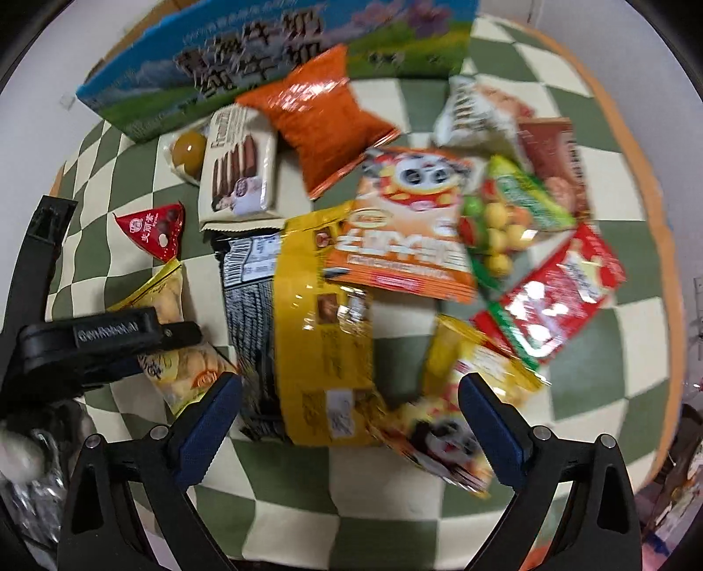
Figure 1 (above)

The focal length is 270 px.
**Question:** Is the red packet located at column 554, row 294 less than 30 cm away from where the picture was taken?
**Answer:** Yes.

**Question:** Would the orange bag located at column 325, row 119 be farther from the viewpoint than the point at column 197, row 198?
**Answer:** No.

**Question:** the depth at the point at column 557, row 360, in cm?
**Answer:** 15.3 cm.

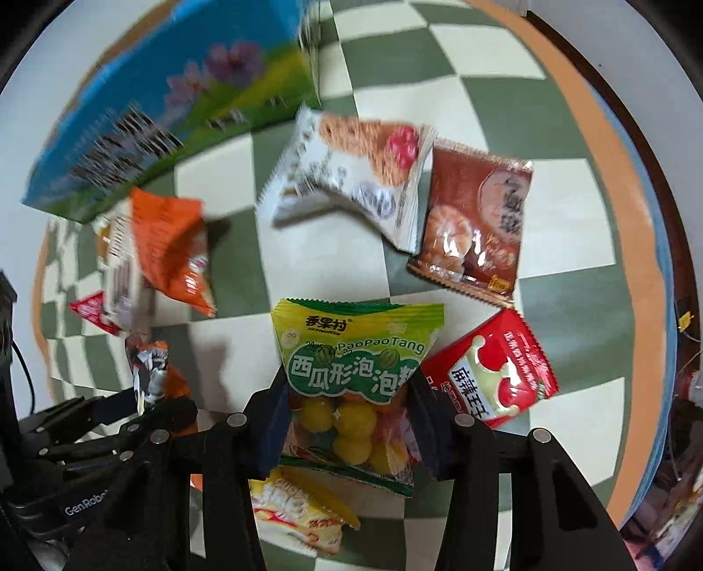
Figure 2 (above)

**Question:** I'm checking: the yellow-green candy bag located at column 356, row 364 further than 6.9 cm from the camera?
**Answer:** Yes.

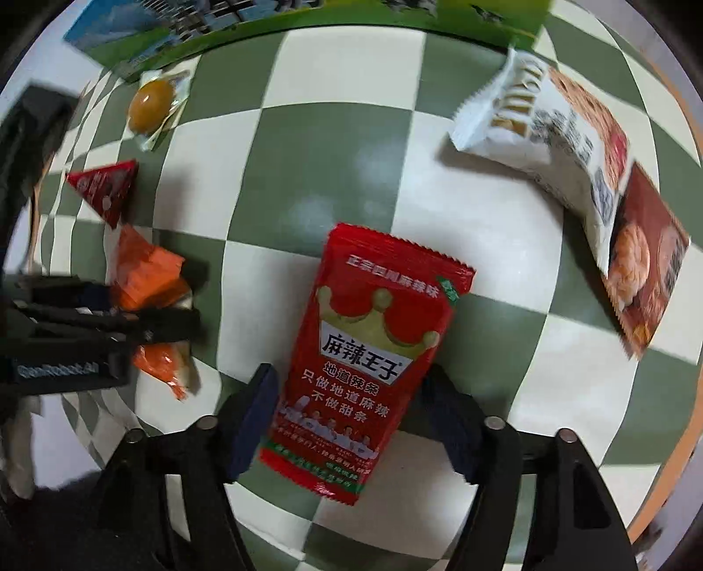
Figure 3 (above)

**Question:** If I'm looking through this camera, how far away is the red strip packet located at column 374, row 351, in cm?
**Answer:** 9.0 cm.

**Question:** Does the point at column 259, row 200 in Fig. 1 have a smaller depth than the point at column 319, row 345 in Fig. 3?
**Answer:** No.

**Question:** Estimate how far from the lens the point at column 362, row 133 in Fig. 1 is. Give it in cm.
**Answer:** 17.8 cm.

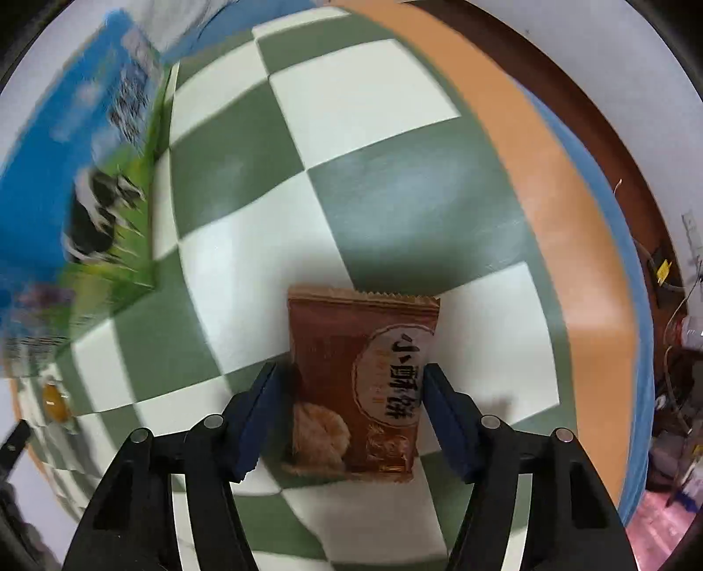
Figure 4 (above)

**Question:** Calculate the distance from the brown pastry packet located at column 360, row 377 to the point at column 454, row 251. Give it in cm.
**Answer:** 6.2 cm.

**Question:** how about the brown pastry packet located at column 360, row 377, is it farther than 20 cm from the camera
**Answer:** No.

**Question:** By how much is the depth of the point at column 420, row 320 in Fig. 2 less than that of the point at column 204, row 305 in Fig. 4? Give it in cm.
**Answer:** 3.0 cm.

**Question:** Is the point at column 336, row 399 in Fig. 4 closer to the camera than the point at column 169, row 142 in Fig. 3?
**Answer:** Yes.

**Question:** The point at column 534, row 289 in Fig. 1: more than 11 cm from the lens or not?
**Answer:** Yes.

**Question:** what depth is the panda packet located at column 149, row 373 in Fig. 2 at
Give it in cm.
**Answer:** 13.0 cm.

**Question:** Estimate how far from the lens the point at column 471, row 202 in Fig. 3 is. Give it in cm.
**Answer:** 9.2 cm.

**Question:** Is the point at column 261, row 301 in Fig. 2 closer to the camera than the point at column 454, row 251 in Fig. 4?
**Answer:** No.

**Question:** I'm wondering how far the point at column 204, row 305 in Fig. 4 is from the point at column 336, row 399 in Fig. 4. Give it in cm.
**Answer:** 7.6 cm.

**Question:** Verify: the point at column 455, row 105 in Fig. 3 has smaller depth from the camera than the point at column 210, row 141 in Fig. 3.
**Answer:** Yes.

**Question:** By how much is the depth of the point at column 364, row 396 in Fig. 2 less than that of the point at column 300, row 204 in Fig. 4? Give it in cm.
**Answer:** 2.4 cm.

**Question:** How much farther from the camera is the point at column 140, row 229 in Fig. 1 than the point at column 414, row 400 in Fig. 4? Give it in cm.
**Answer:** 9.3 cm.

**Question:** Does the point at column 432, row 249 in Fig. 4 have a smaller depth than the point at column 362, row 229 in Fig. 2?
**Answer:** Yes.

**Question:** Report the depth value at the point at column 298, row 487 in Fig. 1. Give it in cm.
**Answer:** 17.4 cm.

